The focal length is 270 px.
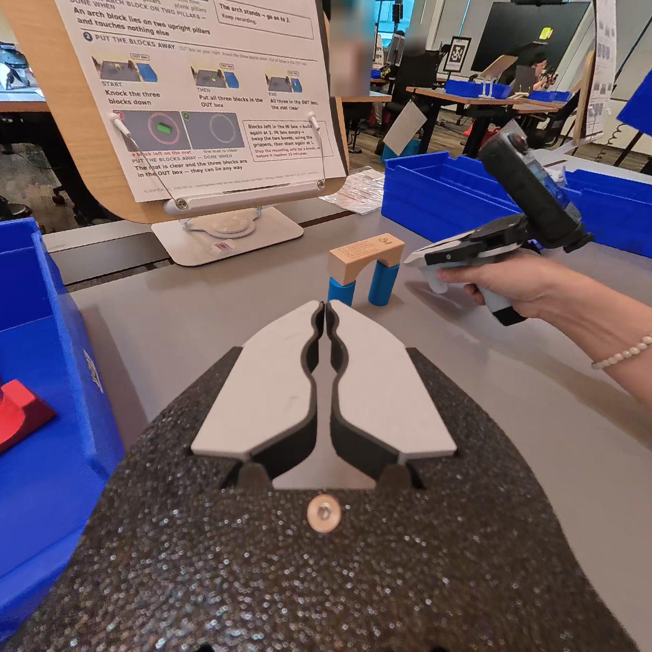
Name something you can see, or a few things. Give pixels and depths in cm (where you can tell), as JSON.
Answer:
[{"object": "grey table", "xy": [197, 328], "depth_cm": 31.9}, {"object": "blue bin", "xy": [65, 380]}, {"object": "pale wooden arch block", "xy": [365, 255], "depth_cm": 29.2}, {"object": "red block", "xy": [17, 413], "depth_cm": 21.2}]

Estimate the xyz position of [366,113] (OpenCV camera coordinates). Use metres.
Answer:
(0.288, -1.525, 1.961)

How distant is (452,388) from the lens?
0.079m

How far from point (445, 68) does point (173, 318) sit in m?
4.872

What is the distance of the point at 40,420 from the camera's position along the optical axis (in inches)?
8.73

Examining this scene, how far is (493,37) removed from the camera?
4.827 meters

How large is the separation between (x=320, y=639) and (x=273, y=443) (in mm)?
33

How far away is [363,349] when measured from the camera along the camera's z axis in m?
0.094

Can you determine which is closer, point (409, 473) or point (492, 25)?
point (409, 473)

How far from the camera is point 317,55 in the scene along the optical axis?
36.8cm

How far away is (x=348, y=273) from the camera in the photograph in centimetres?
28.9

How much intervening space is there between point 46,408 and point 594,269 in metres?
0.789

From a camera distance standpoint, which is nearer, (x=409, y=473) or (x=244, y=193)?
(x=409, y=473)

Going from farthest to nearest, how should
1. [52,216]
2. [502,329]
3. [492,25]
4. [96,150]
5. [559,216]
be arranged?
[492,25] → [52,216] → [502,329] → [96,150] → [559,216]

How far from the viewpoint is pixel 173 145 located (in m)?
0.301

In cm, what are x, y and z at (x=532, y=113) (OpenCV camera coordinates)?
(253.8, -260.9, 336.0)

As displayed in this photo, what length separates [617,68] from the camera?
14.237 feet

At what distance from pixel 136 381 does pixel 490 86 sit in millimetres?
3989
